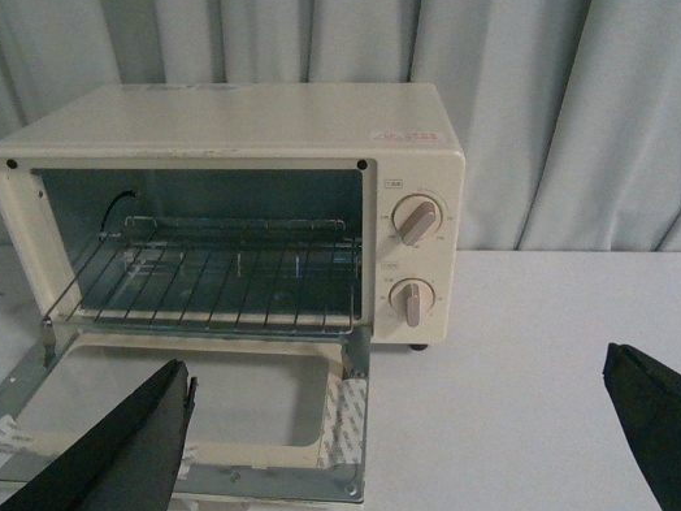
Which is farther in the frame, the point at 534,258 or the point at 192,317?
the point at 534,258

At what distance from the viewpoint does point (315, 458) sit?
0.368 metres

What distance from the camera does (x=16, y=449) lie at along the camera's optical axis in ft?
1.287

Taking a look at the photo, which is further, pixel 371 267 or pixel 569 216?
pixel 569 216

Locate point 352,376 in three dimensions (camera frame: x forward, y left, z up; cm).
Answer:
(43.0, -1.0, -10.0)

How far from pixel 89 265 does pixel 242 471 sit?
24.1cm

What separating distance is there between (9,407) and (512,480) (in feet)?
1.330

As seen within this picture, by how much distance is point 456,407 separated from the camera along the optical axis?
1.402 feet

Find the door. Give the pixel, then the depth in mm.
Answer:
(215,414), 421 mm

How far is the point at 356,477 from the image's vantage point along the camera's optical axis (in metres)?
0.345

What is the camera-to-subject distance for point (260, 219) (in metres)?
0.580

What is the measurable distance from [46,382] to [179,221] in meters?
0.215

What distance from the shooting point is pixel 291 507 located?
354 mm

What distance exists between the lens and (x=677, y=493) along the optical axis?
0.084m

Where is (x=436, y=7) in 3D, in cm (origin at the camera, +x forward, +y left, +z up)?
(47.8, -8.9, 23.2)

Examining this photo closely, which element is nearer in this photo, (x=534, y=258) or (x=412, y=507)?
(x=412, y=507)

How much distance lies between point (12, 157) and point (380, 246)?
0.280 metres

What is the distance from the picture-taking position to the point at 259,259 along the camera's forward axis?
54.9cm

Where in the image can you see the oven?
(244, 126)
